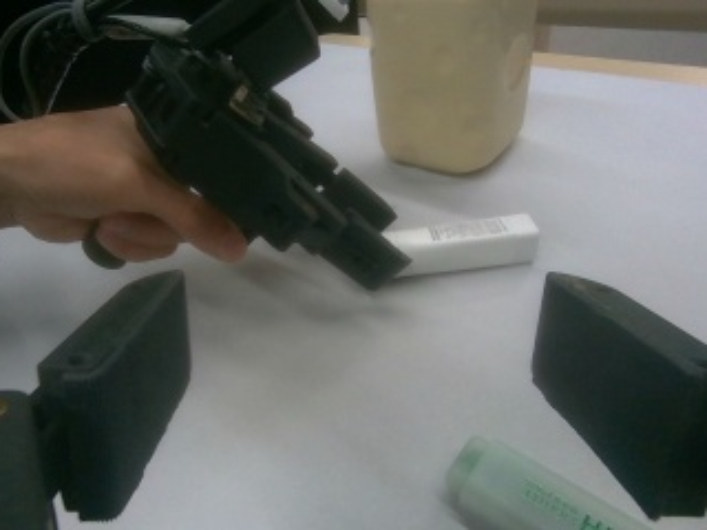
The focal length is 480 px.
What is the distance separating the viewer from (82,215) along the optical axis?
21.4cm

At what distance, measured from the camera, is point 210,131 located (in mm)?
167

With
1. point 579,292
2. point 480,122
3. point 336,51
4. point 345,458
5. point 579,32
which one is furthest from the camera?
point 579,32

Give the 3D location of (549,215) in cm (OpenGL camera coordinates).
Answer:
(11.2, 2.9, -28.6)

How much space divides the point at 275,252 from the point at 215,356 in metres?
0.08

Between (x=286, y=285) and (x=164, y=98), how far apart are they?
0.415ft

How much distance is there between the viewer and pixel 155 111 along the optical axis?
6.40 inches

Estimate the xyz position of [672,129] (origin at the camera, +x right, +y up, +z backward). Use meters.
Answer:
(0.218, 0.093, -0.345)

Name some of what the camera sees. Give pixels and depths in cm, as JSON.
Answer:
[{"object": "green tube", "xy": [535, 491], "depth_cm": 15.4}]

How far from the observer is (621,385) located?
80 mm

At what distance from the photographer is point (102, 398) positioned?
2.41 inches

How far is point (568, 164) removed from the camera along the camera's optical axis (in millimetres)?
326

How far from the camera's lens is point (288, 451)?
0.19m

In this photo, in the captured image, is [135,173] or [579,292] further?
[135,173]

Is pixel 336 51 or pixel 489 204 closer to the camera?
pixel 489 204

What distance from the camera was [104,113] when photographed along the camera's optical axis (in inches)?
8.60

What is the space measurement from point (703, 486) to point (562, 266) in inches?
7.52

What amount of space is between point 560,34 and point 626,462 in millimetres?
1904
